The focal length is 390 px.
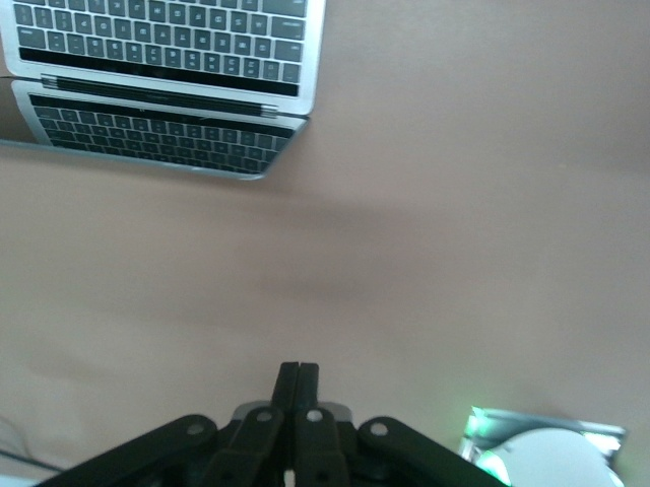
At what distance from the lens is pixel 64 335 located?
0.502 meters

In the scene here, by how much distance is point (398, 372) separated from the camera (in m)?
0.486

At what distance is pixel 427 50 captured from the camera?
358 millimetres

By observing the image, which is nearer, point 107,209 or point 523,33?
point 523,33

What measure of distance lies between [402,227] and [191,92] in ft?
0.827

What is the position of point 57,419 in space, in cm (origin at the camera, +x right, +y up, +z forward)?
(-38.5, -24.9, 55.5)

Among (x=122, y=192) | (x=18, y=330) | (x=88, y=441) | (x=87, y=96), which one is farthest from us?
(x=88, y=441)

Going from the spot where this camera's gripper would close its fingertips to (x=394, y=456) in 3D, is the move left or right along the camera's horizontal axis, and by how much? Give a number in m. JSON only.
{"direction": "right", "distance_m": 0.028}

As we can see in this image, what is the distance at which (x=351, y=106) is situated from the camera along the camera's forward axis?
380 mm

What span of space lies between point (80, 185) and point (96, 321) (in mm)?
174

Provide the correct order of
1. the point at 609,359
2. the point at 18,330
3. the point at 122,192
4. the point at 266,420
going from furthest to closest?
the point at 18,330, the point at 609,359, the point at 122,192, the point at 266,420

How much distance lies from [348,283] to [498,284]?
0.544 feet

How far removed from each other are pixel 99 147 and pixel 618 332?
607mm

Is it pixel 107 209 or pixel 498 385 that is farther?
pixel 498 385

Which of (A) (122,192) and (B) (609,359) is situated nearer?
(A) (122,192)

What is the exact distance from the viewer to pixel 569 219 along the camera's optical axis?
0.404 meters

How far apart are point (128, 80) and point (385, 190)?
276mm

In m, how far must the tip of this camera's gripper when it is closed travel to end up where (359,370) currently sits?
0.343

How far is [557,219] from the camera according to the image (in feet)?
1.328

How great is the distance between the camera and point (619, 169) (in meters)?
0.383

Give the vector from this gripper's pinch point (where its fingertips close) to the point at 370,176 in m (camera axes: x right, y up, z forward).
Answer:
(0.054, 0.130, 0.239)

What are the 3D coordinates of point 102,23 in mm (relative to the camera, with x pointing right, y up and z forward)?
(-210, 207, 363)

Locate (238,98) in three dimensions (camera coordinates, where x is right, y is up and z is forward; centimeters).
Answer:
(-8.6, 14.2, 37.9)

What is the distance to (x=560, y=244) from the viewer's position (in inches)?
16.29

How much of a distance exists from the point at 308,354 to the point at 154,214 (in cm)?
24.4

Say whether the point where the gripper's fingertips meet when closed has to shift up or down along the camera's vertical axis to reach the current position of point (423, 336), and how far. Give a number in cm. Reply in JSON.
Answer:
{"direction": "down", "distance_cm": 4.9}

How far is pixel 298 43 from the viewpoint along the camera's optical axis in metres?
0.357
